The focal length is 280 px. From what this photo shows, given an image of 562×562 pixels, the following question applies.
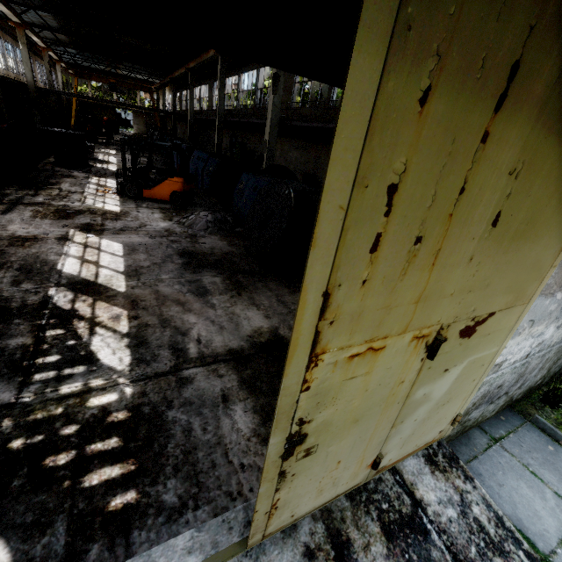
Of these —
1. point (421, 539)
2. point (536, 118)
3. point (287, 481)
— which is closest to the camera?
point (536, 118)

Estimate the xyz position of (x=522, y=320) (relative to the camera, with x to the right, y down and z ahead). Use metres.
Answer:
(2.50, 0.41, 2.91)

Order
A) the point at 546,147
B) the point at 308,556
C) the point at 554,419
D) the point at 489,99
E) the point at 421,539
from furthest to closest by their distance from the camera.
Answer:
1. the point at 554,419
2. the point at 421,539
3. the point at 308,556
4. the point at 546,147
5. the point at 489,99

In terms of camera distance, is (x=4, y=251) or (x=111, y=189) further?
(x=111, y=189)

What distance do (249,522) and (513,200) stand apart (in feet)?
10.8

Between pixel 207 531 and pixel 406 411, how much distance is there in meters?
2.04

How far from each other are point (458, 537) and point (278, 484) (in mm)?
2252

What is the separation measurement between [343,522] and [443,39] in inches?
142

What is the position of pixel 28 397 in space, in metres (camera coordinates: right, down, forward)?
(-2.95, 1.36, 3.28)

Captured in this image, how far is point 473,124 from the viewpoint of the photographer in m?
1.27

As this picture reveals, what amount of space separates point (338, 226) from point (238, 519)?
283 cm

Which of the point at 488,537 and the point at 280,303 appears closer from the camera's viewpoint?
the point at 488,537

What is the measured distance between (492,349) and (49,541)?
430 cm

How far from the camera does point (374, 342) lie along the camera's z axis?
176 centimetres

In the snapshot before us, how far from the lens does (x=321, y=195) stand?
1075 mm

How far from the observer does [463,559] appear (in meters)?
2.70

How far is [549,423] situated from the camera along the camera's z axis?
4520 mm

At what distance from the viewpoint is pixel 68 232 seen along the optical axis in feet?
25.2

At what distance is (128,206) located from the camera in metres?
10.7

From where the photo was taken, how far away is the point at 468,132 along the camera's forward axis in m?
1.28

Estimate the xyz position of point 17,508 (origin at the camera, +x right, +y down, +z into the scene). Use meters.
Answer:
(-2.24, 1.93, 2.38)

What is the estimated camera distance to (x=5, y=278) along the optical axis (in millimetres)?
5309

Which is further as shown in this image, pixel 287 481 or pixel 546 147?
pixel 287 481
